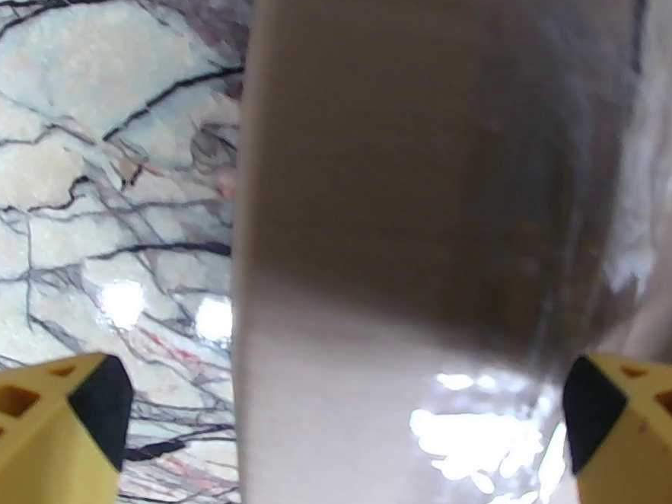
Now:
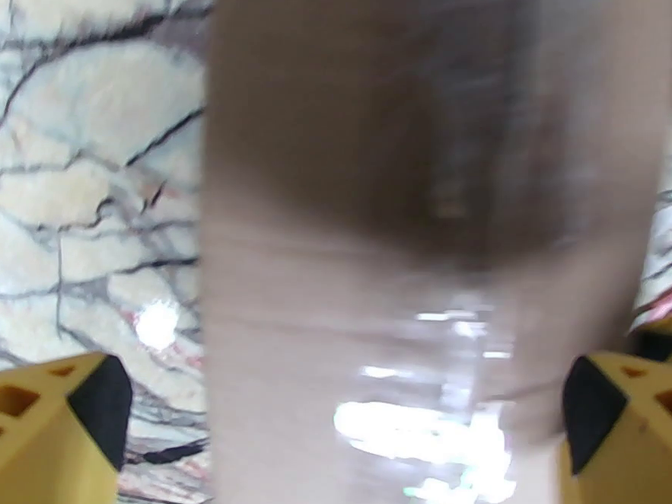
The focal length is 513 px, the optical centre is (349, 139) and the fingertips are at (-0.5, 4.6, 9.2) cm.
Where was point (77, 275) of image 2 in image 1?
[48, 260]
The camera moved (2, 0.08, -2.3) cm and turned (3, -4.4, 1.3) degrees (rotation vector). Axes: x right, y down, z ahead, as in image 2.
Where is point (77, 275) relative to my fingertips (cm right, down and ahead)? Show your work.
In image 1: (48, 260)
Lens distortion: too large to triangulate
Depth by eye: about 26.8 cm
Right of the camera: about -16.5 cm
Down from the camera: about 8.3 cm
From the fingertips = (right, down, depth) - fingertips = (-16.5, 8.3, 26.8) - (-0.5, 4.6, 9.2) = (-16.0, 3.7, 17.6) cm
Between the fingers? no
